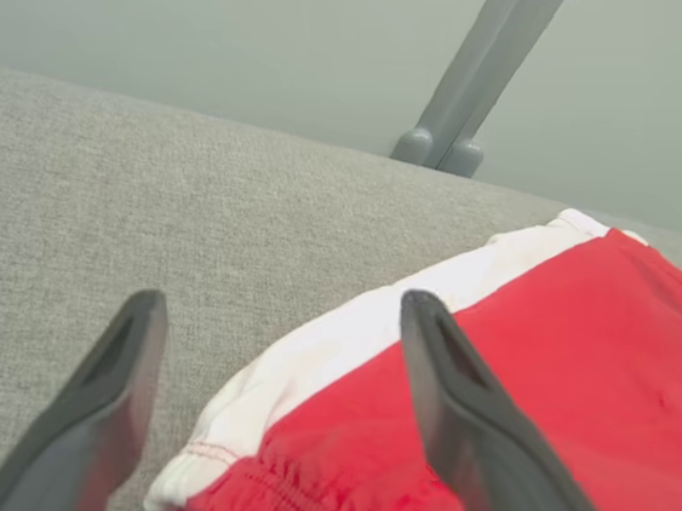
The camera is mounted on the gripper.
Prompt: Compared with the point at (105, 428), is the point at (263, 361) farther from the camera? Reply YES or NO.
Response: YES

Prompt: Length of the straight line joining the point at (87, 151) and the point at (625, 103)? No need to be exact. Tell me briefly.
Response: They're about 65 centimetres apart.

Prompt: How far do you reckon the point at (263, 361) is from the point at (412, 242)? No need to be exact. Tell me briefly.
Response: About 13 centimetres apart.

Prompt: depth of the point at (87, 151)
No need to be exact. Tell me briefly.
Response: 24 centimetres from the camera.

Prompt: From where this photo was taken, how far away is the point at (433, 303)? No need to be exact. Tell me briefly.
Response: Roughly 10 centimetres from the viewpoint.

